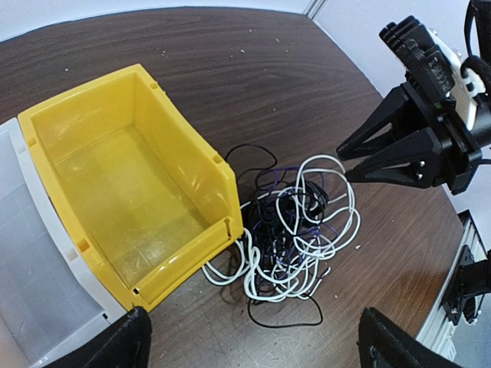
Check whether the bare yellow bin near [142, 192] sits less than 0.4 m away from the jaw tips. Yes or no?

Yes

